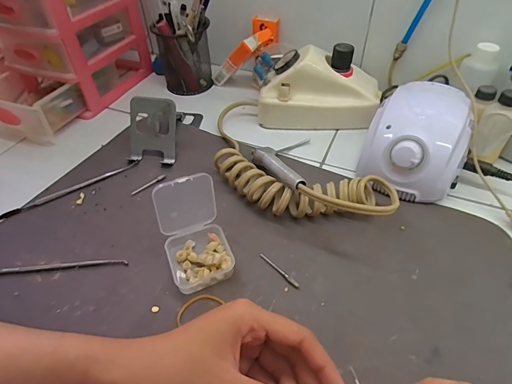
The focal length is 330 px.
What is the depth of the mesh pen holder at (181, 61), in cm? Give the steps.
Endpoints: (204, 17), (204, 91)
Physical size ≈ 11.9 cm
Size in pixels = 91 − 17 = 74 px
Depth = focal length × physical size ÷ size in pixels = 330 × 11.9 ÷ 74 = 53.1 cm
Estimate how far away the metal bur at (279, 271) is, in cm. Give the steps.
Endpoints: (259, 254), (299, 287)
Physical size ≈ 4.8 cm
Size in pixels = √((299 − 259)² + (287 − 254)²) = 52 px
Depth = focal length × physical size ÷ size in pixels = 330 × 4.8 ÷ 52 = 30.5 cm
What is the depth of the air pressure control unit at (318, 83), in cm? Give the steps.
Endpoints: (259, 93), (380, 93)
Physical size ≈ 17.0 cm
Size in pixels = 380 − 259 = 121 px
Depth = focal length × physical size ÷ size in pixels = 330 × 17.0 ÷ 121 = 46.4 cm
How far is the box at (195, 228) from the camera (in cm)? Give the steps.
Endpoints: (177, 178), (208, 286)
Physical size ≈ 10.2 cm
Size in pixels = √((208 − 177)² + (286 − 178)²) = 112 px
Depth = focal length × physical size ÷ size in pixels = 330 × 10.2 ÷ 112 = 30.1 cm
